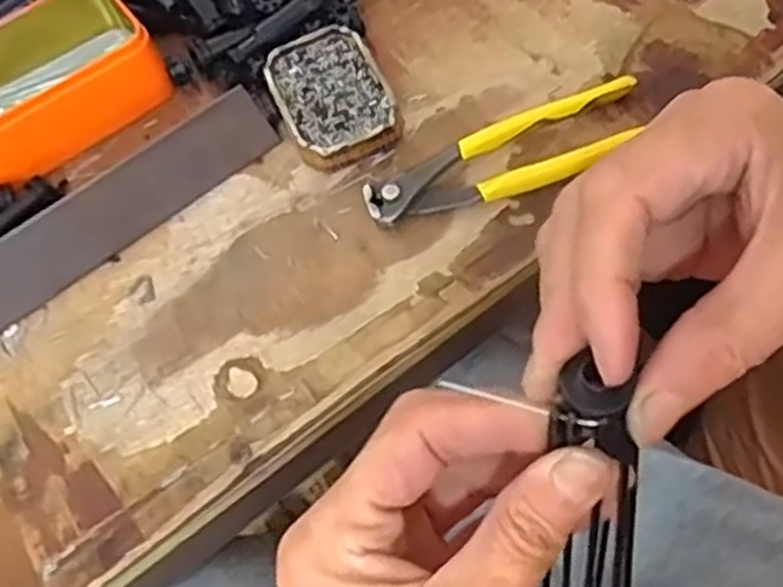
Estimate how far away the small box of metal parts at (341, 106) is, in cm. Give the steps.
Edges: (304, 35), (363, 158)
Real size parallel to the image plane ≈ 7.9 cm
Size in the image = √((363 - 304)² + (158 - 35)²) = 136 px
Focal length ≈ 830 px
Distance = focal length · real size / size in the image = 830 · 7.9 / 136 = 48.2 cm
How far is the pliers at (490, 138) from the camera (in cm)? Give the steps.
Edges: (368, 208), (636, 81)
Real size parallel to the image plane ≈ 16.2 cm
Size in the image = √((636 - 368)² + (208 - 81)²) = 297 px
Distance = focal length · real size / size in the image = 830 · 16.2 / 297 = 45.3 cm
